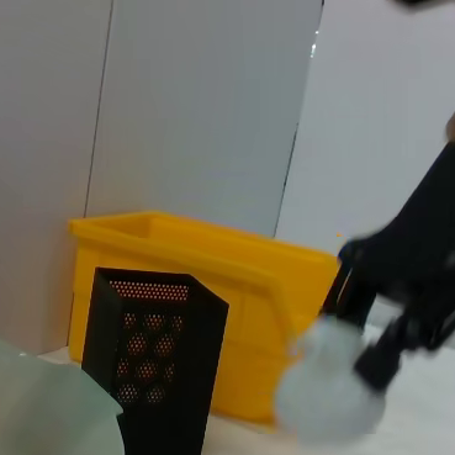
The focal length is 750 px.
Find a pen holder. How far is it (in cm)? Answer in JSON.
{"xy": [154, 364], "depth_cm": 46.7}
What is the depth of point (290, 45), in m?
0.878
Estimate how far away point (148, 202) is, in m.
0.721
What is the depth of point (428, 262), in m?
0.372
